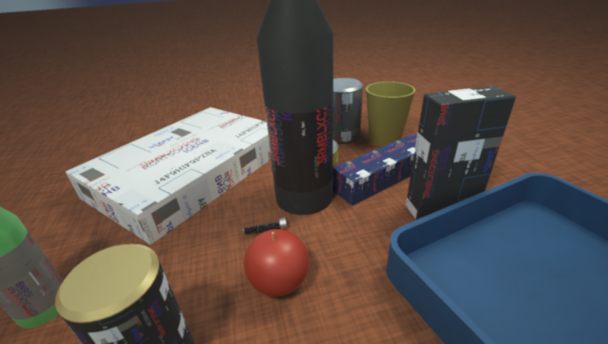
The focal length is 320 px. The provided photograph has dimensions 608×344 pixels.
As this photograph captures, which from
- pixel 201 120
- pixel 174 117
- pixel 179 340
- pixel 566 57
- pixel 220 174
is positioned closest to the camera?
pixel 179 340

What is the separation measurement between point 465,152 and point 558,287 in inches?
6.64

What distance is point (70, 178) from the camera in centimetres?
48.3

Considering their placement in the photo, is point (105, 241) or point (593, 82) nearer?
point (105, 241)

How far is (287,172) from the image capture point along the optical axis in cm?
41.7

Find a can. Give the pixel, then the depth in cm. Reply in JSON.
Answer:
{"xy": [347, 110], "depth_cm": 58.3}

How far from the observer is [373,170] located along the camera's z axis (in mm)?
460

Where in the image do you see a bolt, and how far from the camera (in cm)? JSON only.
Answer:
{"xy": [267, 226], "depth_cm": 42.1}

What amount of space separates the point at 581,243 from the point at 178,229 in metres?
0.51

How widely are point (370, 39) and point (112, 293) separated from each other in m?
1.47

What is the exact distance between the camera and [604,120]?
65.7 centimetres

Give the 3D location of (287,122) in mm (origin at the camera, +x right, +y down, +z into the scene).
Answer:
(-19, -58, 376)

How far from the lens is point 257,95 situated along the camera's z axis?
883mm

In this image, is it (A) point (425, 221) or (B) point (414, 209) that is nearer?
(A) point (425, 221)

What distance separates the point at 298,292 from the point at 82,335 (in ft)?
0.65

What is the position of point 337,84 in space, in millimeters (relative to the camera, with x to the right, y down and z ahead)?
(62, -161, 587)

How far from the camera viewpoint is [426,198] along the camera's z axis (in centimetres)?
40.9

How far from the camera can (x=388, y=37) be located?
1465 mm

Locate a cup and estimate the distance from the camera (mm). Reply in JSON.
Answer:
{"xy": [388, 110], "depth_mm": 556}

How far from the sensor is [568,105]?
72.9 centimetres

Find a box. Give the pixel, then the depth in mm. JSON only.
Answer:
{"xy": [173, 171], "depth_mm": 466}
